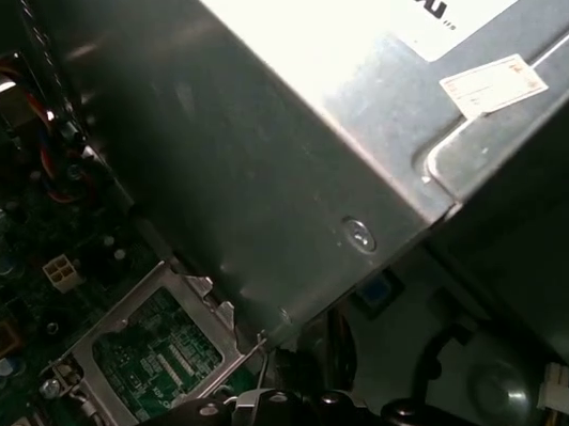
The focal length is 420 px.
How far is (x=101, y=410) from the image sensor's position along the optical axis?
0.154 metres

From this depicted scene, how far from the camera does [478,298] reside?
0.208 metres

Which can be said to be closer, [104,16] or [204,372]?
[104,16]

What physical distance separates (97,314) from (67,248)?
32mm

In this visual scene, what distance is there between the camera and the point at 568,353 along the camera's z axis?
0.182 meters

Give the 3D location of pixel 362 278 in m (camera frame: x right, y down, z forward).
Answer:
(0.012, 0.010, 0.068)

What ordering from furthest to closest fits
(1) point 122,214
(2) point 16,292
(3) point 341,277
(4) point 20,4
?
(1) point 122,214 > (2) point 16,292 > (4) point 20,4 > (3) point 341,277

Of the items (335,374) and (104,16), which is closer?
(104,16)

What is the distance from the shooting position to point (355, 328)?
194 millimetres

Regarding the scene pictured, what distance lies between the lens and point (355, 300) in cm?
19.8

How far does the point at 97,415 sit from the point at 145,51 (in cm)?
13.4

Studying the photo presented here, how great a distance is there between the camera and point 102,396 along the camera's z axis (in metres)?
0.156

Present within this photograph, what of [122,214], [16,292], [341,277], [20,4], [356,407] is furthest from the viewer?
[122,214]

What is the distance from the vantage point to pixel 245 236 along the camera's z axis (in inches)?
4.06

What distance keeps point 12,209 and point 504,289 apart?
219 millimetres

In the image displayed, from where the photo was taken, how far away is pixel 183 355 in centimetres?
16.9

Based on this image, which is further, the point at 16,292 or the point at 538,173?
the point at 16,292

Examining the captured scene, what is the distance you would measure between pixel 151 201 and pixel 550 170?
5.77 inches

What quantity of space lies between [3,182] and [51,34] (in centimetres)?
7.6

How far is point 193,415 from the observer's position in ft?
0.323

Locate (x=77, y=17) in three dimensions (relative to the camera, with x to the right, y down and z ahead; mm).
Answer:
(-52, -50, 104)

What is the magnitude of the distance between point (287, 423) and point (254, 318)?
59 mm

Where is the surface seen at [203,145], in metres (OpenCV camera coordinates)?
(-0.017, -0.014, 0.088)
